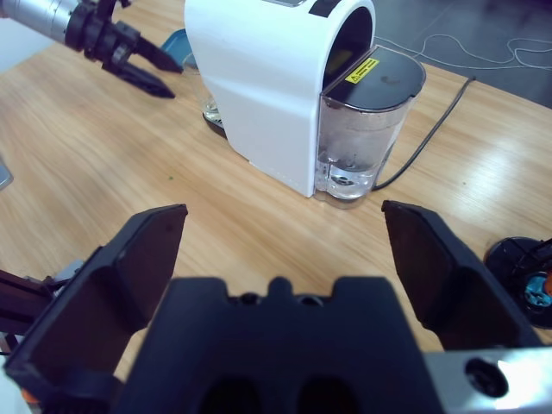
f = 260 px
The dark lid at pixel column 385, row 80 and the spot at column 42, row 115 sit about 68.5 cm from each other.
Of the spot at column 42, row 115 and the dark lid at pixel column 385, row 80, the lower depth value goes to the dark lid at pixel column 385, row 80.
The spot at column 406, row 93 lies at roughly 23.0 cm from the camera.
Seen from the camera, the spot at column 3, row 132 lies at a depth of 51.9 cm.
Seen from the camera, the spot at column 252, row 162 lies at a depth of 41.7 cm.
